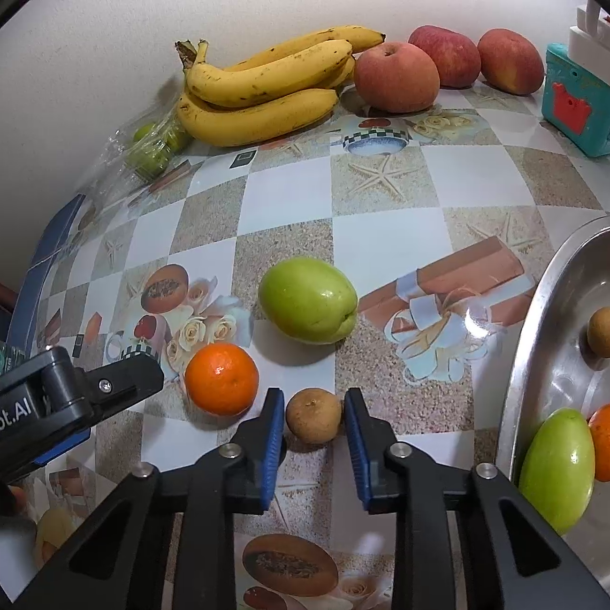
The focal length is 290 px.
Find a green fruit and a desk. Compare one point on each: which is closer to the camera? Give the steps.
Green fruit: at (308, 300), depth ≈ 11.8 cm
Desk: at (383, 244), depth ≈ 15.2 cm
Depths: 11.8 < 15.2
Closer to the camera: green fruit
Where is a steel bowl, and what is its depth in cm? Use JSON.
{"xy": [546, 300], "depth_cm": 8.7}
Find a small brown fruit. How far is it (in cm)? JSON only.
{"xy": [313, 421], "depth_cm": 11.4}
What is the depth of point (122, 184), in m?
0.294
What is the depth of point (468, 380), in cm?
11.8
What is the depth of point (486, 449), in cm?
10.5
